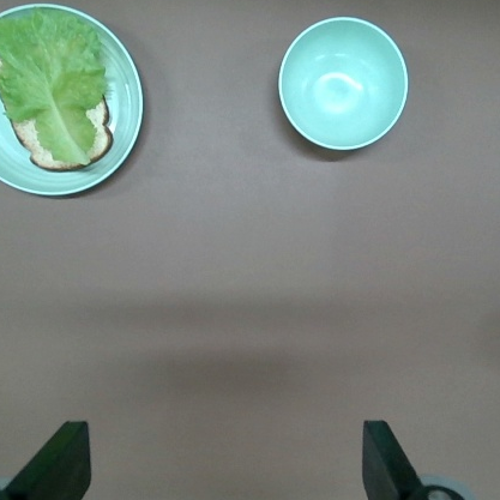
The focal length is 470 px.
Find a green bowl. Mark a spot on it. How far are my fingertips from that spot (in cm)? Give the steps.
Where the fingertips would meet: pixel (227, 431), depth ≈ 16.4 cm
Green bowl: pixel (342, 71), depth ≈ 51.6 cm
Ahead = object depth - fingertip depth = 51.6 - 16.4 = 35.2 cm
Right of the fingertips ≈ 10.6 cm
Down from the fingertips ≈ -26.8 cm
Total distance = √(ahead² + right² + down²) = √(35.2² + 10.6² + (-26.8)²) = 45.5 cm
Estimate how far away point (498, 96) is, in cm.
54.3
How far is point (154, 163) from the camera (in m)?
0.530
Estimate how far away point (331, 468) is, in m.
0.581
